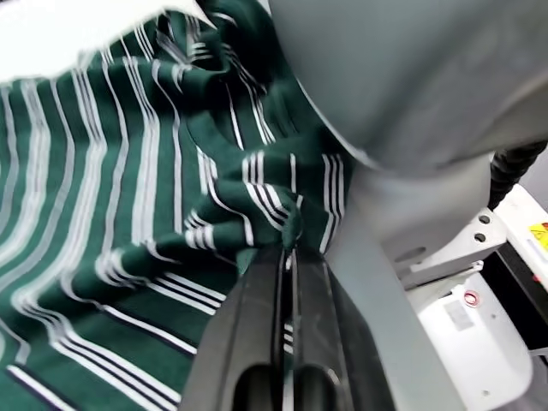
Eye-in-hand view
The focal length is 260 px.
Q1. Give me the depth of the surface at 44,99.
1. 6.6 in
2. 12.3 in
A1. 1

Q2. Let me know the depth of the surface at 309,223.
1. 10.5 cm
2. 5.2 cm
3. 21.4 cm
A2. 1

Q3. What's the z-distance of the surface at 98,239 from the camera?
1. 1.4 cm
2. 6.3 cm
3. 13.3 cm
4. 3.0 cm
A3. 3

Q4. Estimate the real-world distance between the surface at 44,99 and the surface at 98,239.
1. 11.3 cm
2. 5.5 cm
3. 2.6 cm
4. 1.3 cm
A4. 1

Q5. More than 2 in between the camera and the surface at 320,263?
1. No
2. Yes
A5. 2

